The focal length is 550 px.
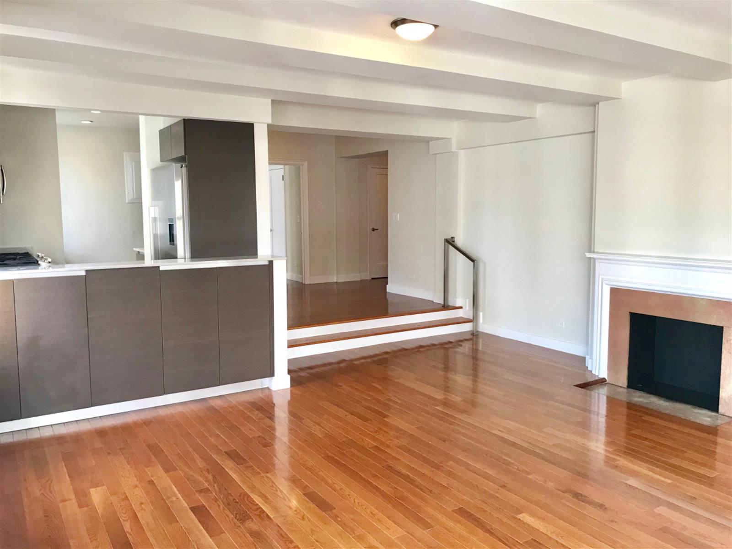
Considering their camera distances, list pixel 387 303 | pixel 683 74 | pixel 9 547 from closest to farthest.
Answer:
1. pixel 9 547
2. pixel 683 74
3. pixel 387 303

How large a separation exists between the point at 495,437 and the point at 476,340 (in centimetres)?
274

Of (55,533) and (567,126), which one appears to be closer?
(55,533)

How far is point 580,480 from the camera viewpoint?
301 centimetres

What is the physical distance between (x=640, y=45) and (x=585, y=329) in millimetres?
2965

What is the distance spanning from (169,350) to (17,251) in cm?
233

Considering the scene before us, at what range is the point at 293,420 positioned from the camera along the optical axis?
3896mm

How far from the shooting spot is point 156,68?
4.00 metres

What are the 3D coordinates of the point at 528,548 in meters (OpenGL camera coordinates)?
(0.70, -1.18, -2.39)

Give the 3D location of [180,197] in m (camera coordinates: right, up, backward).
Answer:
(-1.76, 0.73, -5.23)

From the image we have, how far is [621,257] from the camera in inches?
186

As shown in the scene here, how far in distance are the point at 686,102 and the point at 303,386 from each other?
386cm

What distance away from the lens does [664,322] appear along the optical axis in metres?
4.84

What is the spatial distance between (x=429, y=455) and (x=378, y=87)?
3122 millimetres

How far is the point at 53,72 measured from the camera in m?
4.21

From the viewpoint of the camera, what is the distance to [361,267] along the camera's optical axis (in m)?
9.70

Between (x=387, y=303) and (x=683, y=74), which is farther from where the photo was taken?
(x=387, y=303)

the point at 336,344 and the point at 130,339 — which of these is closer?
the point at 130,339

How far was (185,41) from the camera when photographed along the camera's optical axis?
3.27 meters

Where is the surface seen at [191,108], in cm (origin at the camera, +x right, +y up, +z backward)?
(-150, 143, -474)

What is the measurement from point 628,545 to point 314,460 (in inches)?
66.1

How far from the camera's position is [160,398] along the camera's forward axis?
4.20 metres

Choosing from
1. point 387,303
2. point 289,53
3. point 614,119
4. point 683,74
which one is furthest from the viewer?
point 387,303
